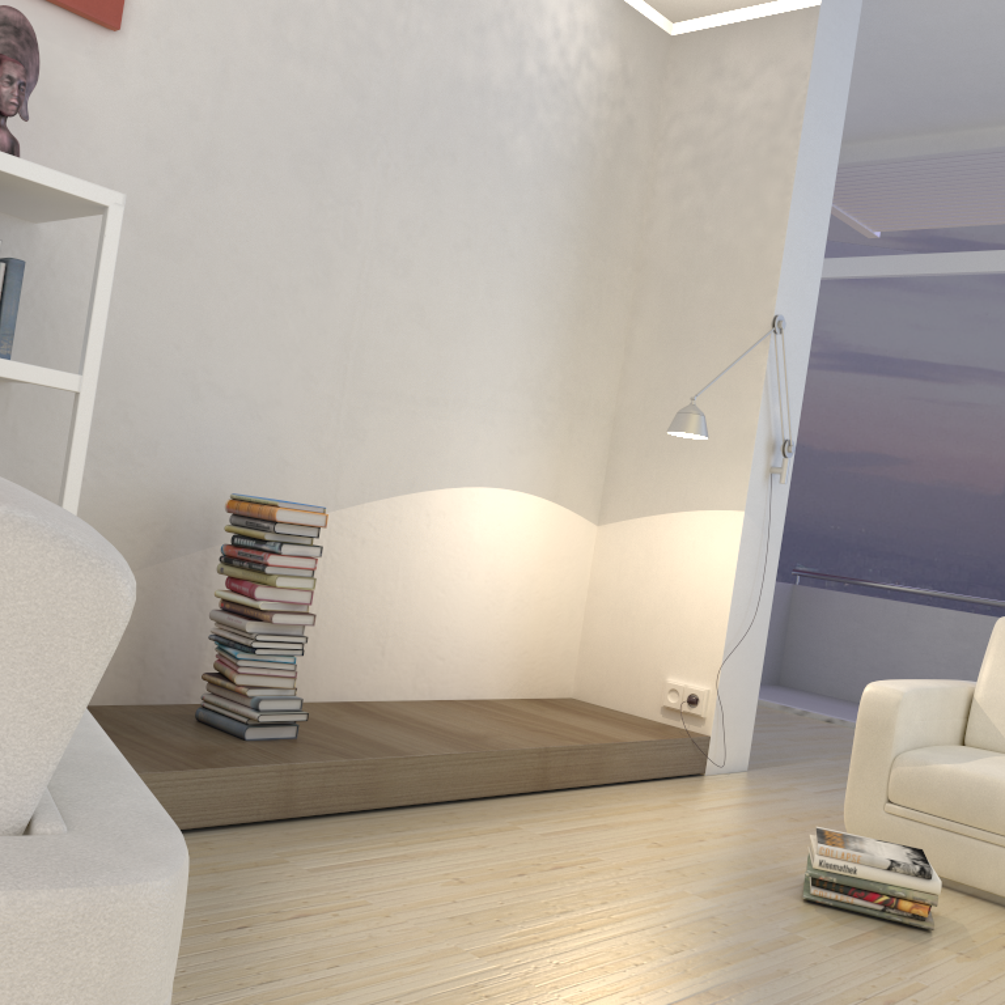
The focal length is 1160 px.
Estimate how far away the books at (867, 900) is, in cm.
319.4
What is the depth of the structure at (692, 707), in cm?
479.9
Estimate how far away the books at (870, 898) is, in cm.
318.5
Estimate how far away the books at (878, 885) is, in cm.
319.4
